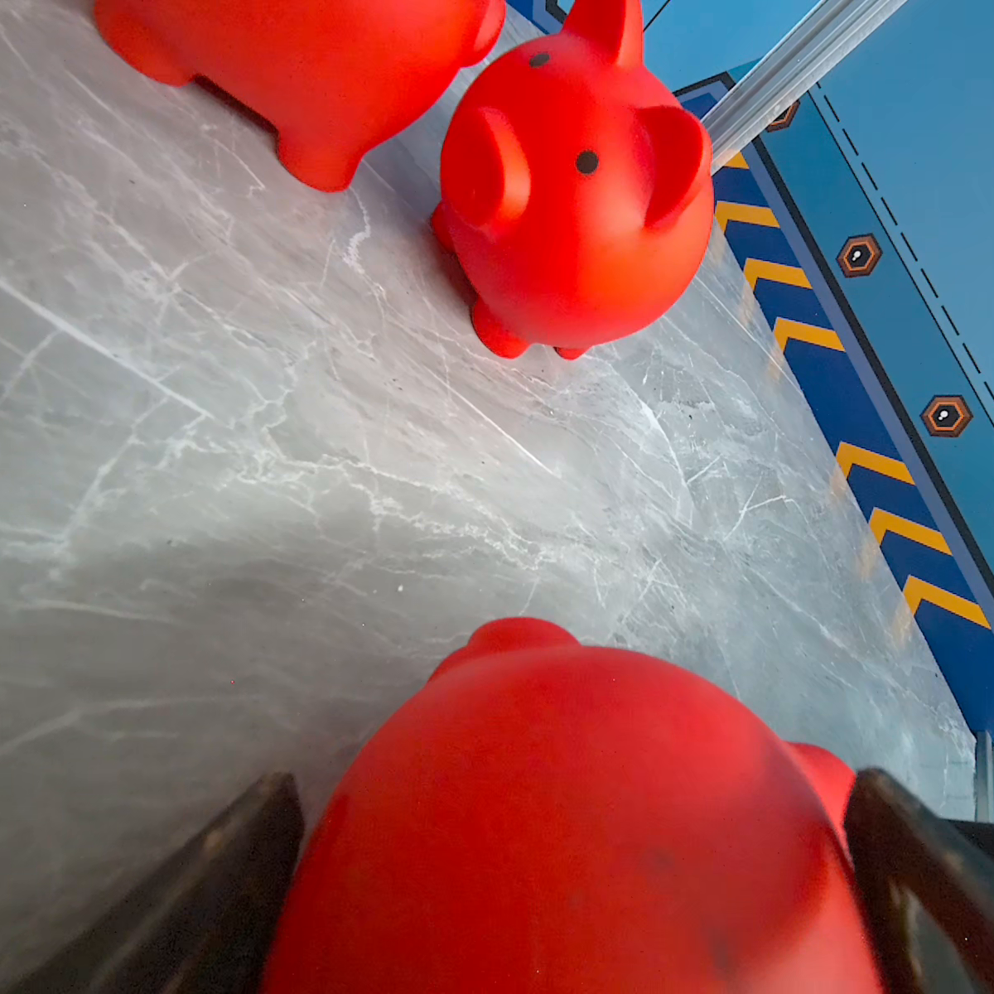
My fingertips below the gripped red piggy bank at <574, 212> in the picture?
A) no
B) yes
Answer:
B
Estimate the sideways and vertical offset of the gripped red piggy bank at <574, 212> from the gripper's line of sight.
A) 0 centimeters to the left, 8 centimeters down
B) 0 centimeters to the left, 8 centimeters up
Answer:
B
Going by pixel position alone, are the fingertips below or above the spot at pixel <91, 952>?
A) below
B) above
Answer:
B
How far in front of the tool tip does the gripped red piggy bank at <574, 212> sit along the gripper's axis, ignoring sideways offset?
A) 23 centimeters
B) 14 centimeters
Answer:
B
